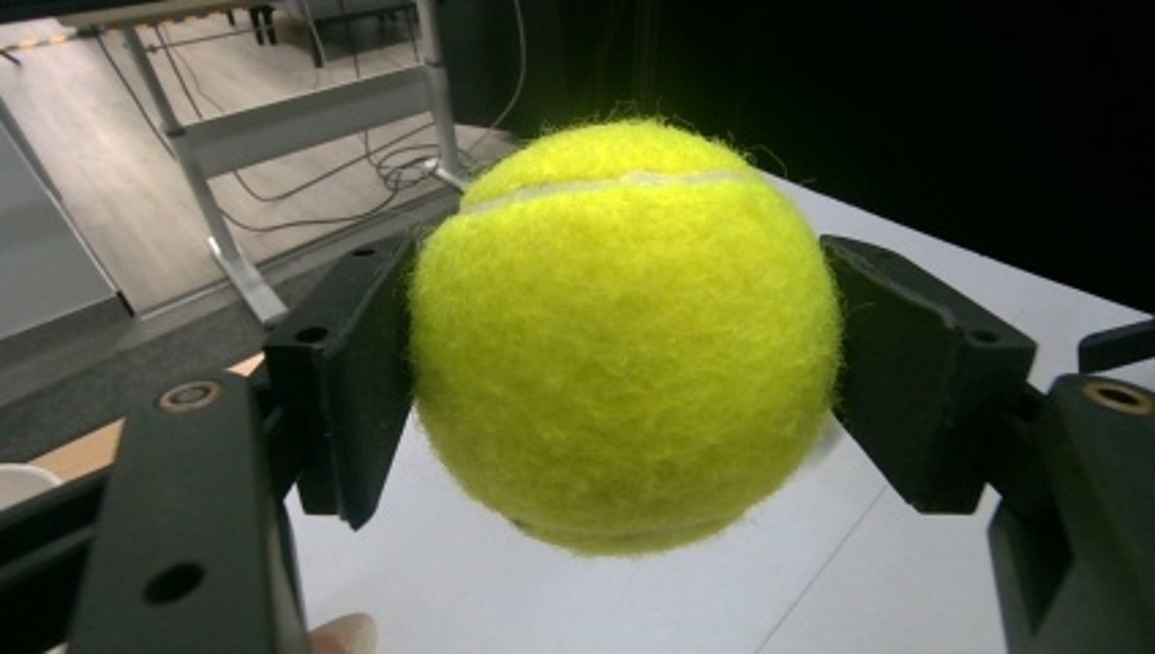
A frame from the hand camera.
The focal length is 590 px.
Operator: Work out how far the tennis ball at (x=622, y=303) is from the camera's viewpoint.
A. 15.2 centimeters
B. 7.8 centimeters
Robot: B
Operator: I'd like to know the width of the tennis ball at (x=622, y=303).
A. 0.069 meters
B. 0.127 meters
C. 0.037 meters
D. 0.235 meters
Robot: A
